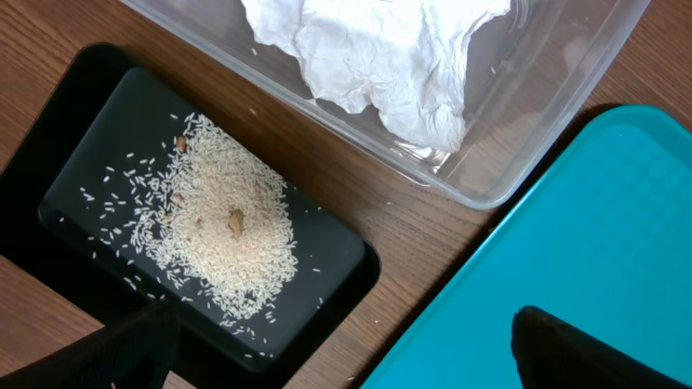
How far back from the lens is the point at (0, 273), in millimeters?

310 mm

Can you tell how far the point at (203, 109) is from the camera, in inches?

11.4 in

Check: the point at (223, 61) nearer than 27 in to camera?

yes

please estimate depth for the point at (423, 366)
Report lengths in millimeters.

327 mm

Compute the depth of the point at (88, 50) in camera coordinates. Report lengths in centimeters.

24.6 cm

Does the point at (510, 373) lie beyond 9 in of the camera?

yes

